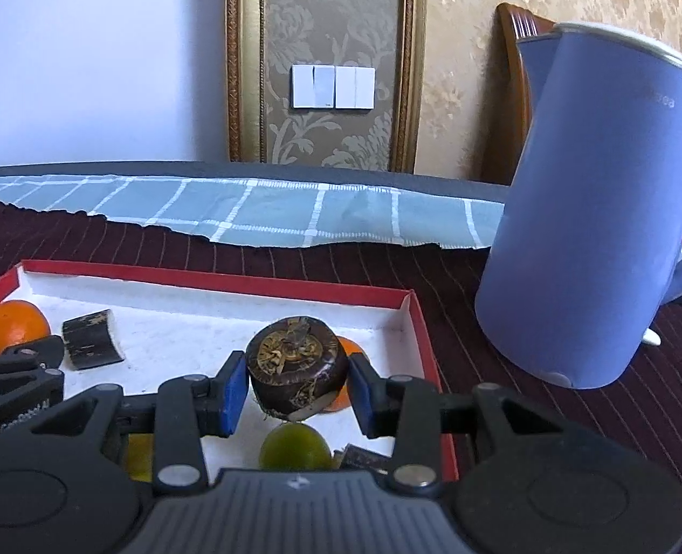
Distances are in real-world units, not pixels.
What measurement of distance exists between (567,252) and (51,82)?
99.5cm

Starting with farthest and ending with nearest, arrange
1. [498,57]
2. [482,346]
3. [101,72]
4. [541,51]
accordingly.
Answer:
1. [498,57]
2. [101,72]
3. [482,346]
4. [541,51]

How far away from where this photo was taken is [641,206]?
18.4 cm

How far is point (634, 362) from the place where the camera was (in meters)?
0.262

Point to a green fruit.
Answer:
(294, 446)

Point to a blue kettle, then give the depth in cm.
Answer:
(601, 211), 19.8 cm

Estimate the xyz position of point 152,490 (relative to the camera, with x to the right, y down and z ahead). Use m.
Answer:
(-0.029, 0.035, 0.053)

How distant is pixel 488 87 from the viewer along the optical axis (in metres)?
0.880

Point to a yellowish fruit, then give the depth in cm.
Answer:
(140, 454), 14.7 cm

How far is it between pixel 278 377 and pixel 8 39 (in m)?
1.029

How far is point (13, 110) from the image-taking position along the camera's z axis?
2.154 ft

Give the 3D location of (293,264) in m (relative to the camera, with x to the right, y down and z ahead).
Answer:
(-0.040, -0.011, 0.343)

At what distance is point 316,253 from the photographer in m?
0.355

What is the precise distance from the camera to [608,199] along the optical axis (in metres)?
0.192

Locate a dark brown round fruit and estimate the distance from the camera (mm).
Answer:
(296, 370), 129 mm

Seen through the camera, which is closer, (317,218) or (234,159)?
(317,218)

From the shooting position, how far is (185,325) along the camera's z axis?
0.266 m

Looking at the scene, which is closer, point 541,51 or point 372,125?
point 541,51

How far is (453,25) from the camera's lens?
2.562 feet

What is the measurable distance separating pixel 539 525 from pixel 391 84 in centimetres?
86.2
